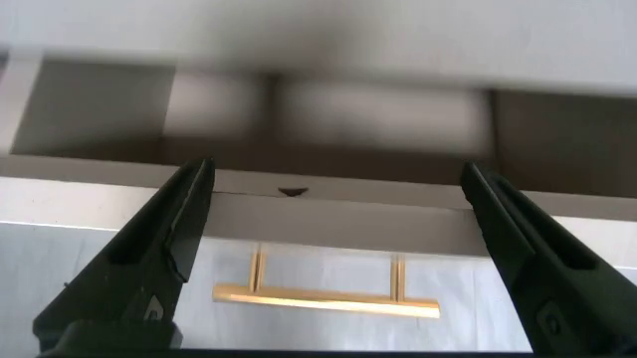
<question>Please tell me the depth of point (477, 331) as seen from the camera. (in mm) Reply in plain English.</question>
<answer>Its depth is about 556 mm.</answer>
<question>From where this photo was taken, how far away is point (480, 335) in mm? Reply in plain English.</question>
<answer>The depth is 555 mm.</answer>
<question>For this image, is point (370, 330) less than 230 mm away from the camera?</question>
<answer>No</answer>
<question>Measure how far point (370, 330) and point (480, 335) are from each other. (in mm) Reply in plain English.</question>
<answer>That's roughly 187 mm.</answer>
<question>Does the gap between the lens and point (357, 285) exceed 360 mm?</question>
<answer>Yes</answer>
